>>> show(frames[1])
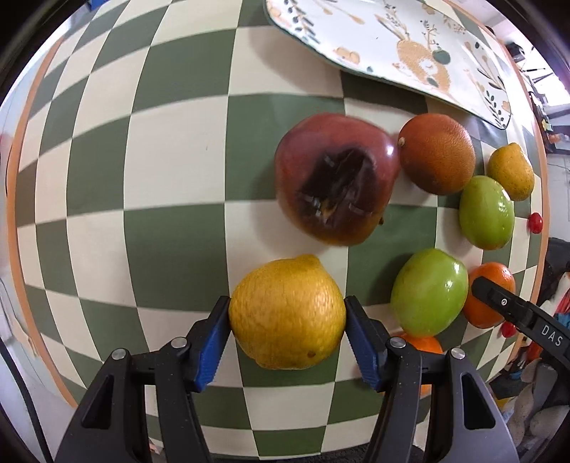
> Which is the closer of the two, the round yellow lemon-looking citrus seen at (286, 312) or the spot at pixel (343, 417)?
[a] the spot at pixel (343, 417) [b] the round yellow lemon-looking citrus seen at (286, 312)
[b] the round yellow lemon-looking citrus seen at (286, 312)
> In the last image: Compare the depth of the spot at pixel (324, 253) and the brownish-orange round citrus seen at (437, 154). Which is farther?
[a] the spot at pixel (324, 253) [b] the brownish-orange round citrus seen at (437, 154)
[a] the spot at pixel (324, 253)
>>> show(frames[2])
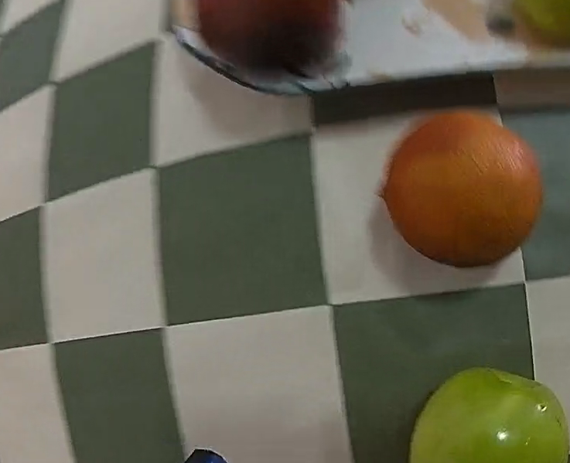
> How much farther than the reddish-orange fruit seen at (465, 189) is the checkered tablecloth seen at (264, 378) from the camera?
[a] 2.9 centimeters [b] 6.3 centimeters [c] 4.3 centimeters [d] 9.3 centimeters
[b] 6.3 centimeters
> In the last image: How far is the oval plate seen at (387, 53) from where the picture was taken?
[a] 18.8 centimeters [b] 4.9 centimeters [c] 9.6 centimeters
[a] 18.8 centimeters
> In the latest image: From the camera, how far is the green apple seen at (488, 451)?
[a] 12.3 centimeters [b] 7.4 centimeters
[a] 12.3 centimeters
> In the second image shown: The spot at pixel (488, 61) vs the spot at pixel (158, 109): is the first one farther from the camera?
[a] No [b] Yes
[a] No
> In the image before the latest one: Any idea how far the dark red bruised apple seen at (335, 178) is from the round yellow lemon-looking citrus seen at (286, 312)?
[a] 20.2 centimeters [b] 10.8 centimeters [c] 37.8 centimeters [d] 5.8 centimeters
[d] 5.8 centimeters
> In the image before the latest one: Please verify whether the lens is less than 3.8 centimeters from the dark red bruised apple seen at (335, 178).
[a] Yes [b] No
[b] No
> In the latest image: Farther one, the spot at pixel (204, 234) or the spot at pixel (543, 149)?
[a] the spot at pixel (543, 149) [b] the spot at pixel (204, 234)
[b] the spot at pixel (204, 234)
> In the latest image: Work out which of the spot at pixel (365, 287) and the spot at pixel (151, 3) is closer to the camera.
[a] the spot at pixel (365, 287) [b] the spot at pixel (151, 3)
[a] the spot at pixel (365, 287)
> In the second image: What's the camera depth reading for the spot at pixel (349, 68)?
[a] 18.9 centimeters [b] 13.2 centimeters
[a] 18.9 centimeters
